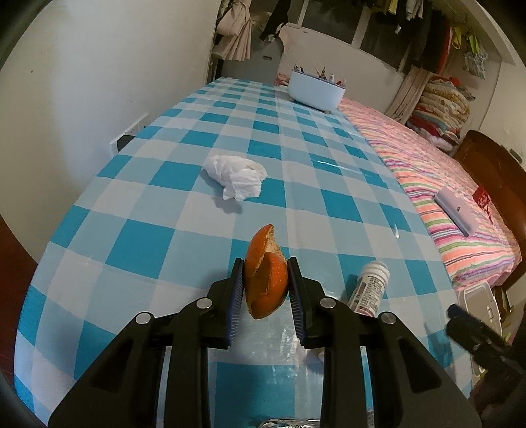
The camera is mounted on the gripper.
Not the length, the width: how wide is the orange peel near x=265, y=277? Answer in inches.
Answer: 1.0in
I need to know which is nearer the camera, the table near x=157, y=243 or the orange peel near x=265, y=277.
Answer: the orange peel
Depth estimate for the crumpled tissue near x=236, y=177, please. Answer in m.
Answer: 0.210m
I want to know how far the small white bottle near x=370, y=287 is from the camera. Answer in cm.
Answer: 15.4cm
